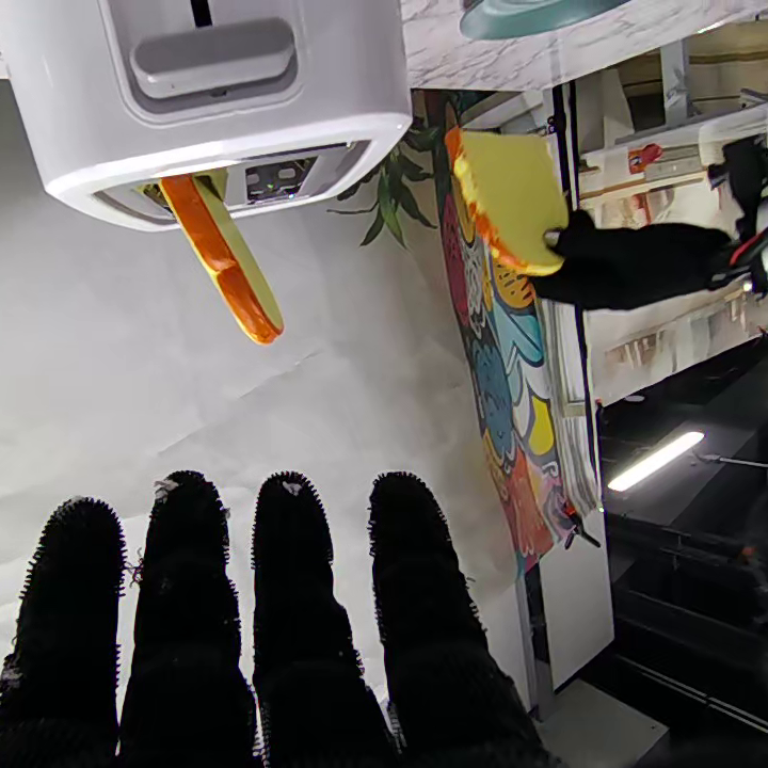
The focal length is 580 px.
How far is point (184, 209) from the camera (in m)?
0.229
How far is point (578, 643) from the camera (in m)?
2.555
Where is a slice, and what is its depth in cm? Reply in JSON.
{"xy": [504, 163], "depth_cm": 47.2}
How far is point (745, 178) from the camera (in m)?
0.403
